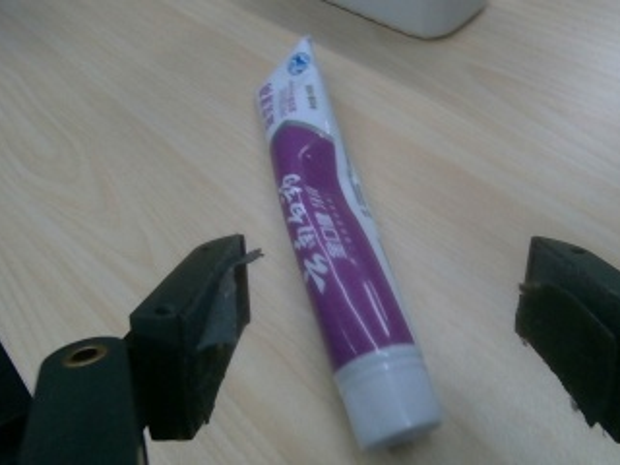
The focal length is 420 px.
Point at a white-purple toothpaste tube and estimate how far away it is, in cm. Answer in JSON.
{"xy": [382, 378], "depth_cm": 12.2}
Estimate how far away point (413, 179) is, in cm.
19.8
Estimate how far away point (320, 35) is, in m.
0.265
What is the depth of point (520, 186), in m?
0.190
